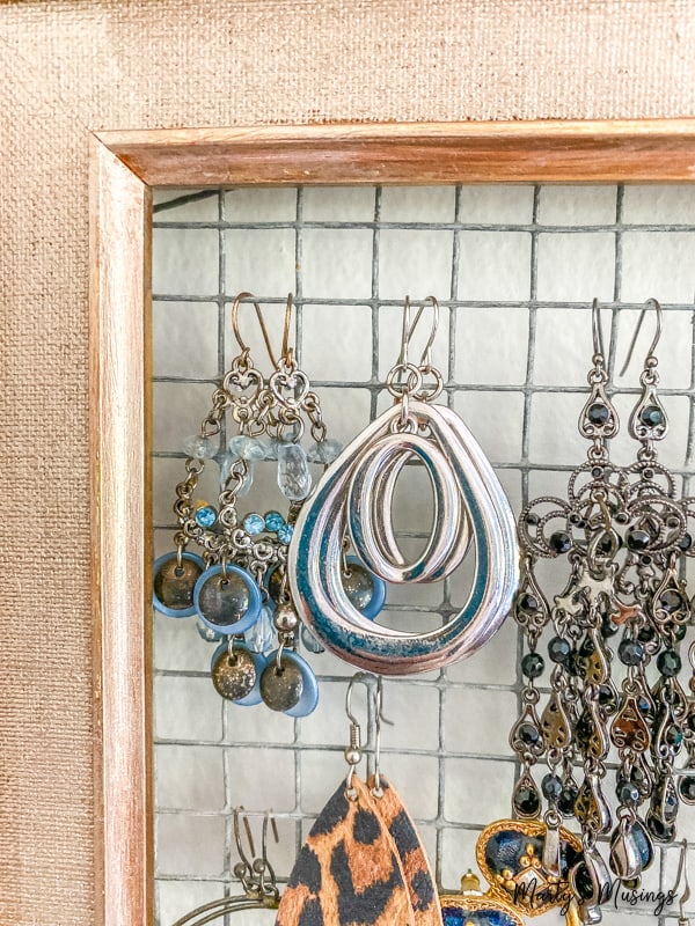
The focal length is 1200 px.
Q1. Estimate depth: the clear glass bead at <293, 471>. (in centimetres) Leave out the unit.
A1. 20.7

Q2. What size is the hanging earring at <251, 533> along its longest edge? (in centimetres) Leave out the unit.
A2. 7.2

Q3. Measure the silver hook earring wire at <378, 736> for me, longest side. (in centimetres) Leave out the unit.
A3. 2.2

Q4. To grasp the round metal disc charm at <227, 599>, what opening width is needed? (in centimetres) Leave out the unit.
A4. 1.2

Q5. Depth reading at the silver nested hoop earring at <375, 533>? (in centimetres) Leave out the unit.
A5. 20.5

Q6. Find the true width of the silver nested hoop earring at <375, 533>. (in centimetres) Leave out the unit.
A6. 3.7

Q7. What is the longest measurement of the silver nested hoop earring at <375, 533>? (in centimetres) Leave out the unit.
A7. 6.4

